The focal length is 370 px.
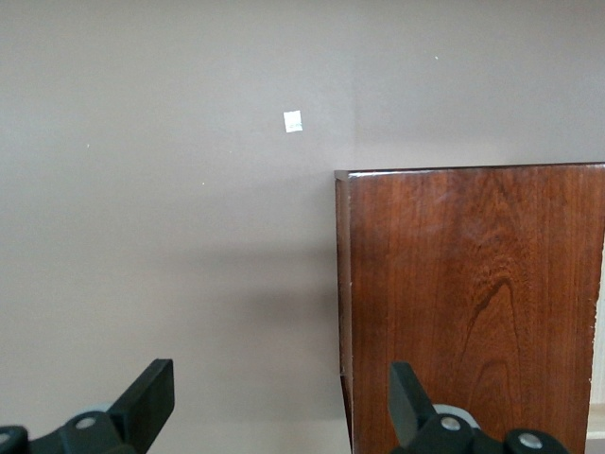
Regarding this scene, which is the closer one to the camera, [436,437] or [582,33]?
[436,437]

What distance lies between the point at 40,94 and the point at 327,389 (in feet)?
2.105

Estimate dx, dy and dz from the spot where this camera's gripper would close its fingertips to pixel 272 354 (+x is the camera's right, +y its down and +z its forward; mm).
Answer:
(-44, 141, 441)

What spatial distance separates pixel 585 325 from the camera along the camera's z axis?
0.377 m

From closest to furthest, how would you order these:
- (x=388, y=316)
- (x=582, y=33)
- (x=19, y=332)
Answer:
(x=388, y=316), (x=582, y=33), (x=19, y=332)

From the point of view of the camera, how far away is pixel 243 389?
0.616 meters

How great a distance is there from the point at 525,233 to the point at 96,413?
378 mm

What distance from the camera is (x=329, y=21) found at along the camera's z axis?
20.52 inches

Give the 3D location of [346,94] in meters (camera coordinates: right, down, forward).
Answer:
(0.060, -0.202, 0.538)

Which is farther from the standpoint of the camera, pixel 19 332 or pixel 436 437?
pixel 19 332

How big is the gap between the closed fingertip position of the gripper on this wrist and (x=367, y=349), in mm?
235

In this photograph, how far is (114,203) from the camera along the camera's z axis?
56.5 cm

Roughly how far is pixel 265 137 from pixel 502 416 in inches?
18.26

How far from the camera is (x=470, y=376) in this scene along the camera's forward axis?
0.385 m

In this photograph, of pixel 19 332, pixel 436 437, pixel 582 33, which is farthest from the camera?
pixel 19 332

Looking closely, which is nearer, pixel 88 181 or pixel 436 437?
pixel 436 437

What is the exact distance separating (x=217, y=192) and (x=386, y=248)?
303mm

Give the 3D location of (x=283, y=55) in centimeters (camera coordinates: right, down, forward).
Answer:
(-3.2, -25.5, 52.9)

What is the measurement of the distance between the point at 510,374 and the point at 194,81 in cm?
55.2

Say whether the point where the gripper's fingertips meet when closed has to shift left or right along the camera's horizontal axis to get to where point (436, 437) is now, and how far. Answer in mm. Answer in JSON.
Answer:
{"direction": "right", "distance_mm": 46}

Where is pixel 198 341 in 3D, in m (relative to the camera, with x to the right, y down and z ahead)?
(-0.177, 0.183, 0.602)

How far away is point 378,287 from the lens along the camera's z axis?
1.207 feet

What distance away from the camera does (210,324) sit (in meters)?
0.597

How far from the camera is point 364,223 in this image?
0.357 m

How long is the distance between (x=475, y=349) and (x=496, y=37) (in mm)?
440

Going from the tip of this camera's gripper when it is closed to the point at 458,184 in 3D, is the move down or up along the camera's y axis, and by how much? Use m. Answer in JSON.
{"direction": "up", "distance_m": 0.107}

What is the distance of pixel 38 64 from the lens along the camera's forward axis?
531 millimetres
